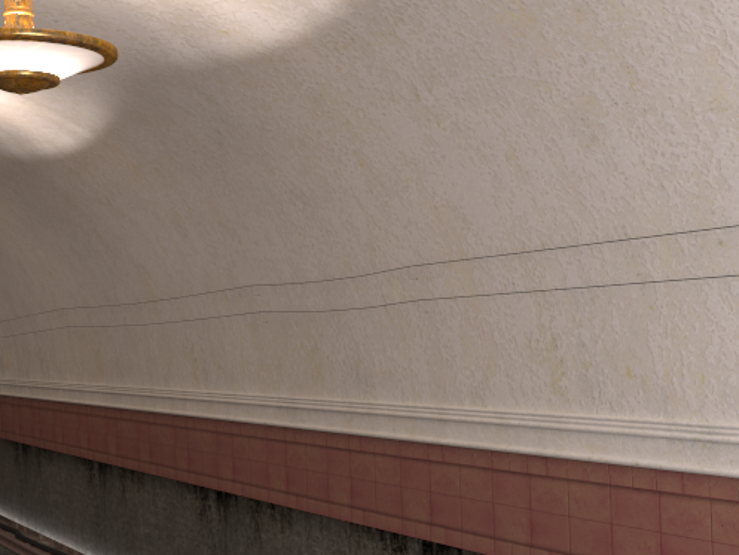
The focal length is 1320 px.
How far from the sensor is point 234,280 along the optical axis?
1153cm

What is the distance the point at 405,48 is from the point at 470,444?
8.64 feet

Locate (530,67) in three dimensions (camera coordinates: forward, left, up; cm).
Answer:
(668, -81, 106)

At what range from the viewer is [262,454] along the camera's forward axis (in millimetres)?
11554

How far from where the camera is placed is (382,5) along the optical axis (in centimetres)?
708

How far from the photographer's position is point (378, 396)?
961 centimetres

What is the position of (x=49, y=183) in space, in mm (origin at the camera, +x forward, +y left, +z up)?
(13735, 3289, 961)

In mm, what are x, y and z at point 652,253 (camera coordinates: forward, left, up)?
(6670, -1437, 121)

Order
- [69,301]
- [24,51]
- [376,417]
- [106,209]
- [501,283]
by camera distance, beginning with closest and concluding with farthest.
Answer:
[24,51] < [501,283] < [376,417] < [106,209] < [69,301]

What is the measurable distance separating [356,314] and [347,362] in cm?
46

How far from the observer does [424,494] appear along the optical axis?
29.7 feet

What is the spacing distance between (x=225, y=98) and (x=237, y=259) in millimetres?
2239

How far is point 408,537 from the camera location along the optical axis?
31.0ft

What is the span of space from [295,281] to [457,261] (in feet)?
8.07

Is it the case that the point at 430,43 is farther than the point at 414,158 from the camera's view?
No

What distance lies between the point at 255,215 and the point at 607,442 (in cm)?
421

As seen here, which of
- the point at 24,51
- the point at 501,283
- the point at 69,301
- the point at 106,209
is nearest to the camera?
the point at 24,51

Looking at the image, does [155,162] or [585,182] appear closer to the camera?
[585,182]

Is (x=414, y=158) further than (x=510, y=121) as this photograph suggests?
Yes

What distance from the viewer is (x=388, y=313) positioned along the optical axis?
9.28 meters

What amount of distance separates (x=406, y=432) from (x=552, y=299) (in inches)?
82.6

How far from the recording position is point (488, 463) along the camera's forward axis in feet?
27.3

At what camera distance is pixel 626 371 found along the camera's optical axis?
23.1ft
